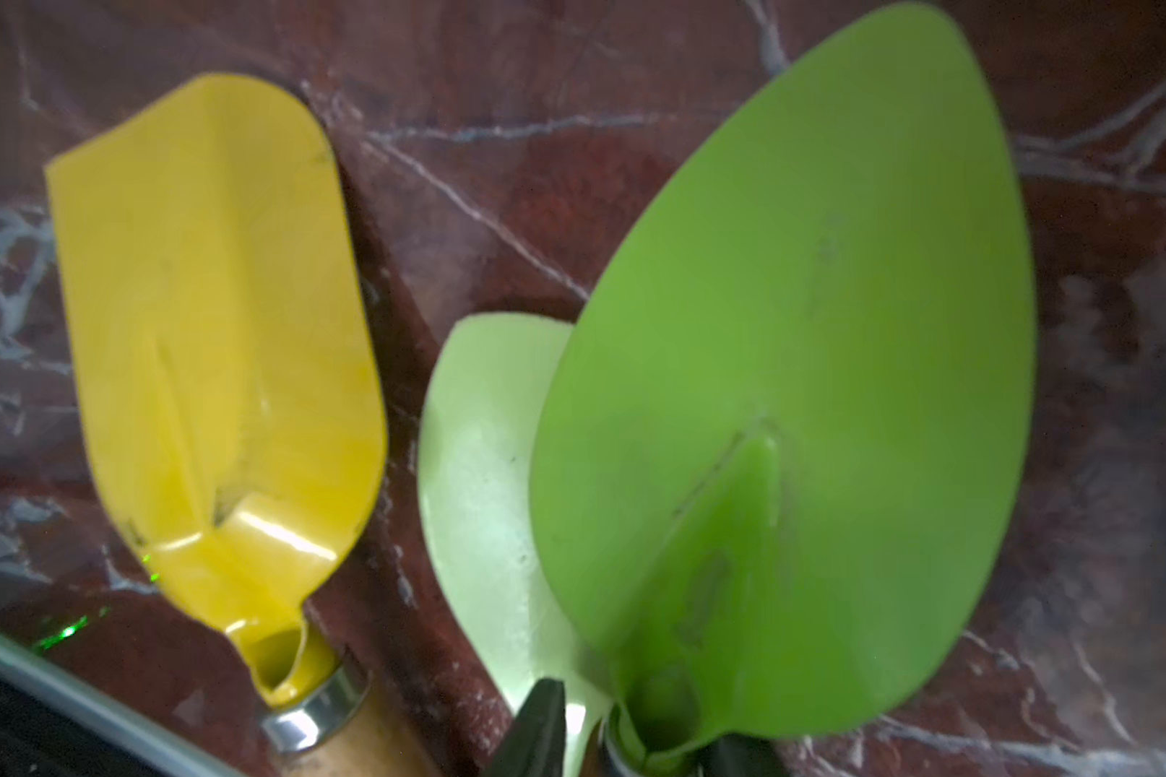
### is the yellow scoop thinner than 37 mm across
True or false?
false

### what depth is the paler green trowel at
about 99 mm

### Please compute the straight-line distance between the yellow scoop at (x=212, y=338) and the paler green trowel at (x=482, y=488).
about 51 mm

